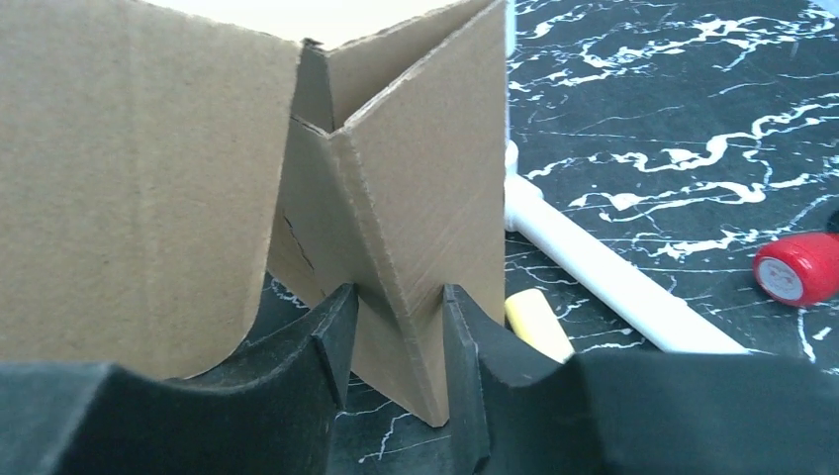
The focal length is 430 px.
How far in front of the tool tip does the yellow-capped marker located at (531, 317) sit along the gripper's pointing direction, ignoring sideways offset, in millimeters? About 34 millimeters.
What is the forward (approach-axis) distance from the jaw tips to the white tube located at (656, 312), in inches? About 1.1 inches.
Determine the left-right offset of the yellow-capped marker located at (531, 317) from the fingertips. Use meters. Right by 0.068 meters.
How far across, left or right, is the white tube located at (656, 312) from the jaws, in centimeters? Right by 12.8 centimeters.
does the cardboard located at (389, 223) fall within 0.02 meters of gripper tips No.
